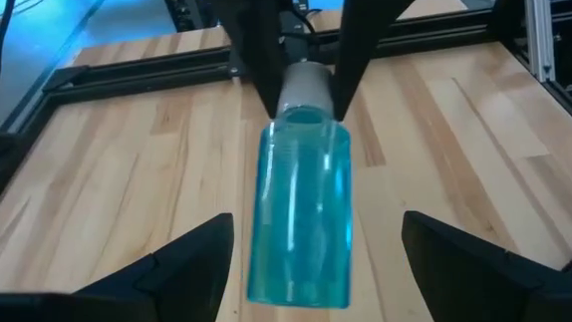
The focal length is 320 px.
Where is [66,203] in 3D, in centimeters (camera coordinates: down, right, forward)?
(5.3, -27.0, 39.8)

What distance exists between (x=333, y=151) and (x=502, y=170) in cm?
31.3

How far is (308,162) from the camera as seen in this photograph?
114 millimetres

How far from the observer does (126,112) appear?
50.9 centimetres

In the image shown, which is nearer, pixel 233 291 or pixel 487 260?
pixel 487 260

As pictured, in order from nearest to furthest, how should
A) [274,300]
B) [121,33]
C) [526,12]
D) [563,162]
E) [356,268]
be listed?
[274,300] < [356,268] < [563,162] < [526,12] < [121,33]

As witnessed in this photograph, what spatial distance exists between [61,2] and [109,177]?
3992 mm

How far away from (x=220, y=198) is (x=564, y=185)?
0.363 meters

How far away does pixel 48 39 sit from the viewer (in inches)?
111.54

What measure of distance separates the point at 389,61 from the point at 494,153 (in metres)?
0.218

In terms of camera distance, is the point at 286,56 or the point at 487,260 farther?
the point at 286,56

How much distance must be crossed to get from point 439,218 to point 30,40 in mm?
3668

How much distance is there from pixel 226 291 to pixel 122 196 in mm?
189

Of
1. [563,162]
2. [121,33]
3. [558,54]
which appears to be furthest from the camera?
[121,33]

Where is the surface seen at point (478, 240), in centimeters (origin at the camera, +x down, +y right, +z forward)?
(2.0, 4.9, 8.1)

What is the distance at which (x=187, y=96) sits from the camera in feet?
1.681

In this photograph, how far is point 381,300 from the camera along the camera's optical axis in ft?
0.896

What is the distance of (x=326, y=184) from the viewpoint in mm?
111

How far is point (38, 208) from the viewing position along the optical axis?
40.0cm

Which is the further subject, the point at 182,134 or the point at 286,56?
the point at 286,56

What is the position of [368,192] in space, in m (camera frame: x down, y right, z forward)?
(0.035, 0.089, 0.348)

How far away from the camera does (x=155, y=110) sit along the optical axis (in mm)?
500

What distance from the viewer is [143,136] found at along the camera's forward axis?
1.523ft
